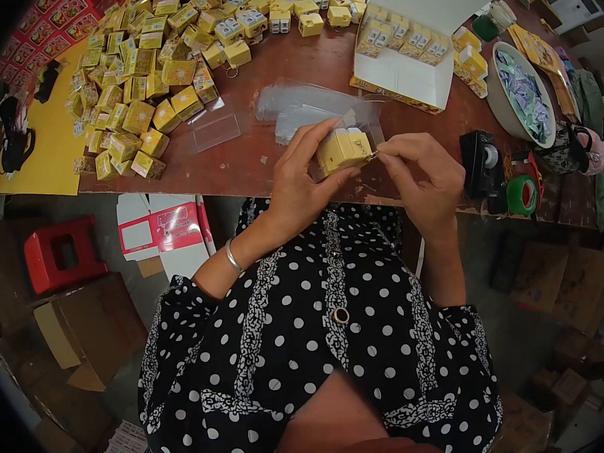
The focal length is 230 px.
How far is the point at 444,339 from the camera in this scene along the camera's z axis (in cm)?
20.2

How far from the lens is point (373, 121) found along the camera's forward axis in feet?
1.260

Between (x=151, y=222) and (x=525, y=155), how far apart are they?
1254mm

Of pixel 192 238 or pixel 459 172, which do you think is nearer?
pixel 459 172

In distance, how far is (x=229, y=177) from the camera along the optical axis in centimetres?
39.8

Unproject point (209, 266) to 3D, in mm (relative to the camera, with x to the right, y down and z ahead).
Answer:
(-141, 61, 334)

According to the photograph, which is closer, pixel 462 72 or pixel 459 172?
pixel 459 172

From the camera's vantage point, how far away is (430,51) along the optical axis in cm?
34.6

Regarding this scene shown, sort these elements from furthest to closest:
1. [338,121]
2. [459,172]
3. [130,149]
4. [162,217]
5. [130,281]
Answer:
[130,281], [162,217], [130,149], [338,121], [459,172]

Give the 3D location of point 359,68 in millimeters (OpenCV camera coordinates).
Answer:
(114, -325, 388)

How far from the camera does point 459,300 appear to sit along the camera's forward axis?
12.04 inches

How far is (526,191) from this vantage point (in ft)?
1.306

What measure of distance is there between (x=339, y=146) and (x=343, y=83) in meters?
0.235

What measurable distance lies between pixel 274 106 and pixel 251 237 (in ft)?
0.805

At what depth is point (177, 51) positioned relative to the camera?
0.290 metres

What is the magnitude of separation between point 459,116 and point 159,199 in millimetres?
1023

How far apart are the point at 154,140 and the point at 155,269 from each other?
0.715m

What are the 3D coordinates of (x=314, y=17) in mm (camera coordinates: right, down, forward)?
(17, -427, 334)

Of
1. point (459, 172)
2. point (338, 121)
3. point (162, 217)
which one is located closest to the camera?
point (459, 172)

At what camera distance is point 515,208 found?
42.3 cm

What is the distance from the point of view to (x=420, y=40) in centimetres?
32.4

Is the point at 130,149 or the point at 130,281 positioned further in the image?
the point at 130,281

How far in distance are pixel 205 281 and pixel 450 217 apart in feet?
1.118
